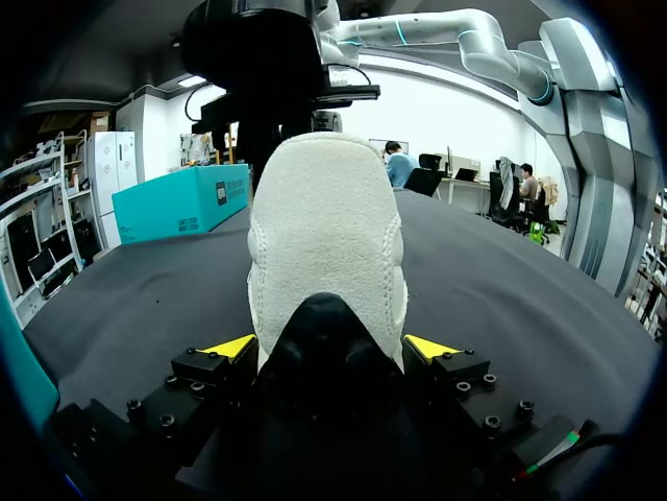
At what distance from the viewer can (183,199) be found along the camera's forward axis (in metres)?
0.36

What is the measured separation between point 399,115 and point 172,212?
3400 mm

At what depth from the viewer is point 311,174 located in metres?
0.08

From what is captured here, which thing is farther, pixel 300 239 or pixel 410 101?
pixel 410 101

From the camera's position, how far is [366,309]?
79 millimetres

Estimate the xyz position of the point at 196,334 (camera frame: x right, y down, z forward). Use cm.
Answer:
(-10.5, 6.1, 14.0)

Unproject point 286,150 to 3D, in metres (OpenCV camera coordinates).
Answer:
(-0.019, -0.043, 0.081)

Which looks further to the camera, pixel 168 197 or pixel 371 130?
pixel 371 130

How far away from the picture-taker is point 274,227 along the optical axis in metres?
0.08

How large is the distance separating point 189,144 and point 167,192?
11.381 ft

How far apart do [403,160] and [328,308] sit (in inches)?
97.73

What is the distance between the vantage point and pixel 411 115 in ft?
8.95

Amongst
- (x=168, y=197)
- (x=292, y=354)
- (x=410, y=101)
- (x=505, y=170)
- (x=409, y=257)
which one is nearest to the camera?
(x=292, y=354)

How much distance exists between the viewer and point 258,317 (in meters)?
0.08

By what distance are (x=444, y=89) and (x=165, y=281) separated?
13.754 feet

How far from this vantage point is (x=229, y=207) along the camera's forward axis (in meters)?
0.53

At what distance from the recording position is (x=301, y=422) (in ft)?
0.25

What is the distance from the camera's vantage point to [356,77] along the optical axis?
8.066ft

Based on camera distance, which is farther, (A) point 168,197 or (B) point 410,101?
(B) point 410,101

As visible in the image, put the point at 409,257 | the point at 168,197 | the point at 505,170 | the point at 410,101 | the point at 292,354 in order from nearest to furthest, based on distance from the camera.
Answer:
the point at 292,354
the point at 409,257
the point at 168,197
the point at 505,170
the point at 410,101

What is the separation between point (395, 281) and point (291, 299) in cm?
4.0

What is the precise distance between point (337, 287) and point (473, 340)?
121 mm

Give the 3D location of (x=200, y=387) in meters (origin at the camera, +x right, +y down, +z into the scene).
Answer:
(-0.044, 0.044, 0.054)
